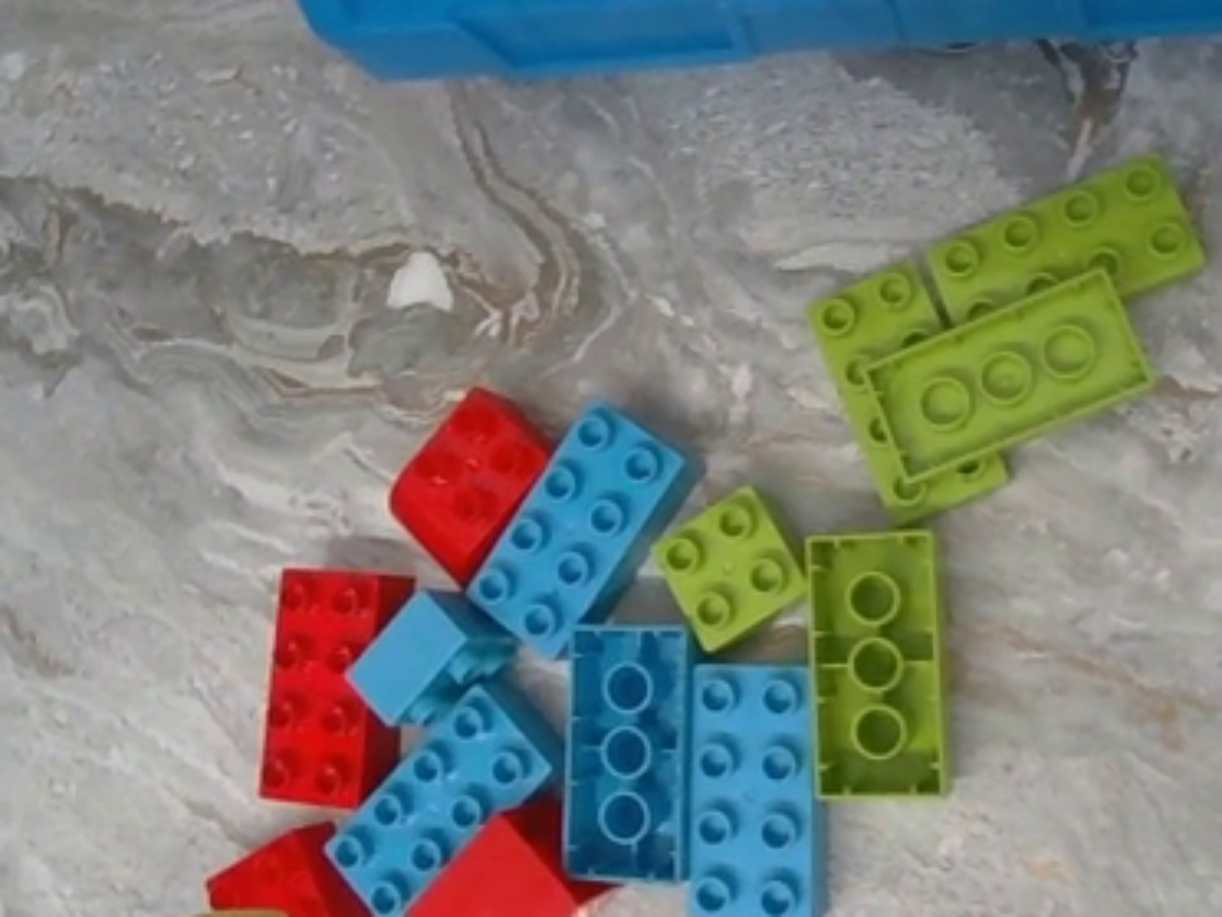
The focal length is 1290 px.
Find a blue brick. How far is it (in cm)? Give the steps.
Position in the image: (609, 491)
Edge pixels: (516, 637), (647, 432)
Apparent size = sqrt((647 - 516)^2 + (637 - 432)^2) = 243 px
True size ≈ 6.3 cm
Depth = focal length * true size / apparent size = 1290 * 6.3 / 243 = 33.4 cm
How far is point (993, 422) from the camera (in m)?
0.31
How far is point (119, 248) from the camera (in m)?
0.41
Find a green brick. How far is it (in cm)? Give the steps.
Position in the image: (872, 580)
Edge pixels: (871, 535), (885, 794)
Apparent size = sqrt((885 - 871)^2 + (794 - 535)^2) = 259 px
True size ≈ 6.3 cm
Depth = focal length * true size / apparent size = 1290 * 6.3 / 259 = 31.4 cm
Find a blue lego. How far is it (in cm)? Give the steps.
Position in the image: (757, 820)
Edge pixels: (691, 797), (816, 797)
Apparent size = 816 - 691 = 125 px
True size ≈ 3.2 cm
Depth = focal length * true size / apparent size = 1290 * 3.2 / 125 = 33.0 cm
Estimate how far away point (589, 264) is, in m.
0.37
